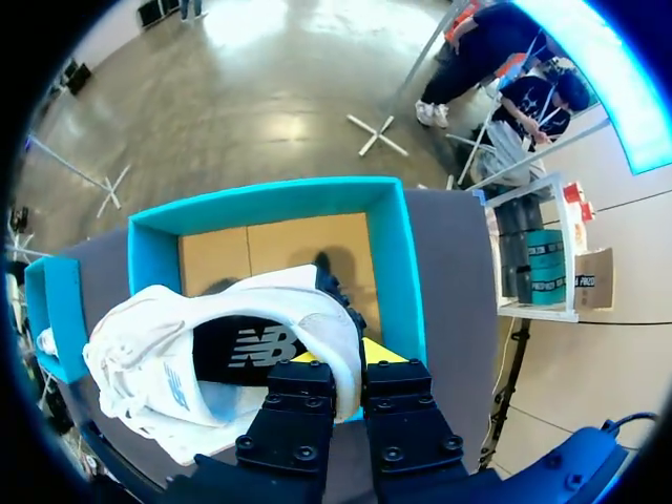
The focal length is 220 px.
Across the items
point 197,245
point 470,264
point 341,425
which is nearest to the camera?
point 197,245

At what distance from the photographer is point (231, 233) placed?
33.8cm

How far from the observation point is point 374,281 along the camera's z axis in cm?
38.9

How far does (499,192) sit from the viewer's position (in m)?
1.25

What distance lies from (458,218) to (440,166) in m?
1.19

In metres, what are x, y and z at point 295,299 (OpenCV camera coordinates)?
(-0.028, 0.021, 0.107)

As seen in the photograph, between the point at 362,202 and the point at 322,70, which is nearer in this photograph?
the point at 362,202

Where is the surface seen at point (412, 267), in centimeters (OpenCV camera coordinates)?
(7.4, 1.1, 26.1)

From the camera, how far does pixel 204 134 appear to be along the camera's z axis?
3.443 feet

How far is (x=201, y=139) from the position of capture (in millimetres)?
1043

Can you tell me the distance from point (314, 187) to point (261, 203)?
0.07 metres

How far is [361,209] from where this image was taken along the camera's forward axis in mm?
371

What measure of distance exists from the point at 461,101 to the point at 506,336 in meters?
2.23

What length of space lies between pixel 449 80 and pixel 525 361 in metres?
2.27

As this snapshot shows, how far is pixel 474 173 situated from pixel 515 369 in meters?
1.69

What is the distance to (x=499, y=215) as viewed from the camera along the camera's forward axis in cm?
126.3

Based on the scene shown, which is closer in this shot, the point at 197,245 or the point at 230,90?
the point at 197,245

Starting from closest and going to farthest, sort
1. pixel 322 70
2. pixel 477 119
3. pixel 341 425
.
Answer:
pixel 341 425, pixel 322 70, pixel 477 119

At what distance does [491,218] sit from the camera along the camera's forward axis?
1.34 meters

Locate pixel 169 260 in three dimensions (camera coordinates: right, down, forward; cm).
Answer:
(-30.4, 0.5, 27.9)

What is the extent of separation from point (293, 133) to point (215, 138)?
0.52 meters

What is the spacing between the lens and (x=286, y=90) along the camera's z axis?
3.977ft

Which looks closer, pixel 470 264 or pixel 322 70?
pixel 470 264
